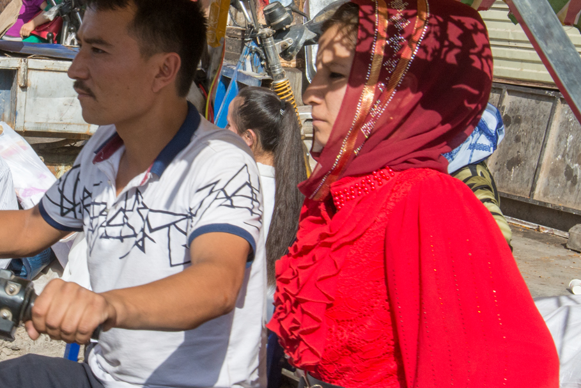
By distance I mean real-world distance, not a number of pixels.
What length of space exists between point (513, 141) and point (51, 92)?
379 cm

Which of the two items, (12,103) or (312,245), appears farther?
(12,103)

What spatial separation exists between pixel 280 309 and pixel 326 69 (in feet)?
1.76

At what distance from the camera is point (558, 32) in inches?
70.7

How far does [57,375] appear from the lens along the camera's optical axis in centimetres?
226

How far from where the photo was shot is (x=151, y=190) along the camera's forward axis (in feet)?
7.18

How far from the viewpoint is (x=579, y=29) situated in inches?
128

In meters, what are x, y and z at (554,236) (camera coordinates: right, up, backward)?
(2.00, -0.32, -7.53)

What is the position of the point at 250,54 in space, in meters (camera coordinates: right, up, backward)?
(-0.29, 0.99, -6.62)

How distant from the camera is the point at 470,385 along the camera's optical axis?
1783mm

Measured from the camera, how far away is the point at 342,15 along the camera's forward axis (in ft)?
6.65

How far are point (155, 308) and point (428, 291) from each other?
51cm

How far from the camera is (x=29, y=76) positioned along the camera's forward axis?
5.88 meters

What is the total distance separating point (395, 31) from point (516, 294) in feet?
1.88

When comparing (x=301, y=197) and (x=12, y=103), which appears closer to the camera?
(x=301, y=197)

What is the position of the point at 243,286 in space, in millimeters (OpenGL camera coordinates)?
(-114, -219, -2254)

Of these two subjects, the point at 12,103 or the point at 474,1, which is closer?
the point at 474,1

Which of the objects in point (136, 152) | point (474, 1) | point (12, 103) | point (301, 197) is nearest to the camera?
point (136, 152)

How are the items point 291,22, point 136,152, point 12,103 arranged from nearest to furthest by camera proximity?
point 136,152
point 12,103
point 291,22

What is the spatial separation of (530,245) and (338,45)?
5579 millimetres

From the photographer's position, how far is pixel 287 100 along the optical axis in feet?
16.3

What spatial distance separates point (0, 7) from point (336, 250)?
34.7ft

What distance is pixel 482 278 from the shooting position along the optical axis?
1827mm
